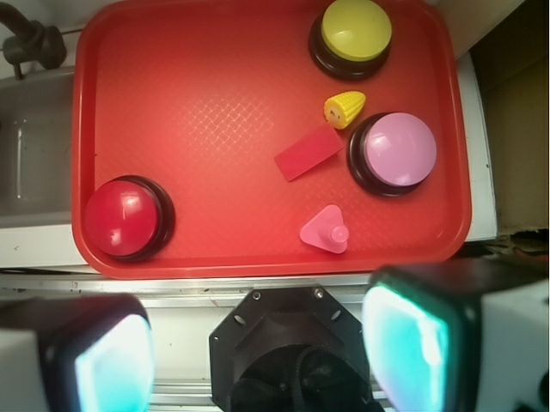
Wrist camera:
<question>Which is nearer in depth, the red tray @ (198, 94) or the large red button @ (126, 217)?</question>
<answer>the large red button</answer>
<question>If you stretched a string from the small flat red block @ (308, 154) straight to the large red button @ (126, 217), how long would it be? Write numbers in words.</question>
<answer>nineteen centimetres</answer>
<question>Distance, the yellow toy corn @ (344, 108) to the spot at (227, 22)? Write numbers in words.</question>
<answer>seventeen centimetres</answer>
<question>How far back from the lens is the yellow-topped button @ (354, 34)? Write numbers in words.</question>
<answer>twenty-eight centimetres</answer>
